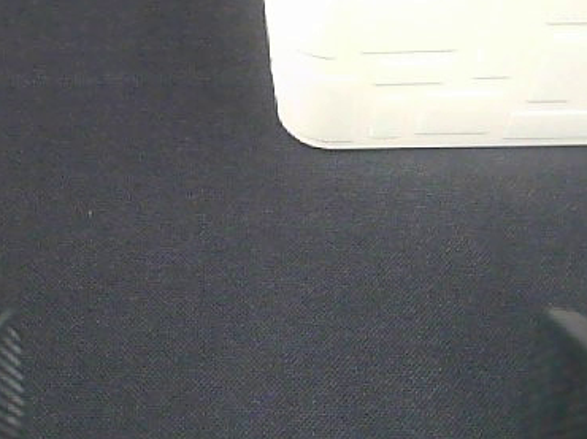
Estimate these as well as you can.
Ranking the point at [230, 127] and the point at [433, 314] by distance from the camera, which comes out farther?
A) the point at [230, 127]
B) the point at [433, 314]
A
Ranking the point at [310, 3] and the point at [267, 135] by distance from the camera, which comes out farther?
A) the point at [310, 3]
B) the point at [267, 135]
B
Estimate how far from the lens the point at [88, 26] is.
A) 25.1 centimetres
B) 51.3 centimetres
B
